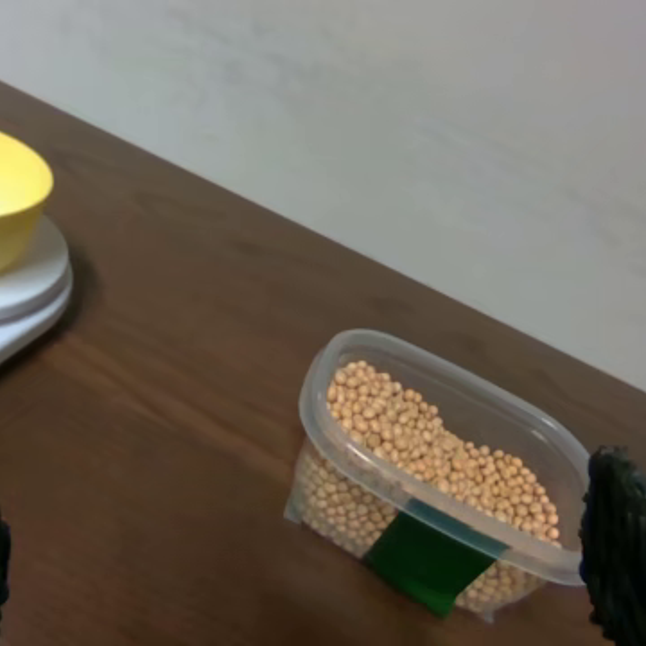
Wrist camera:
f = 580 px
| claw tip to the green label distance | 0.199m |
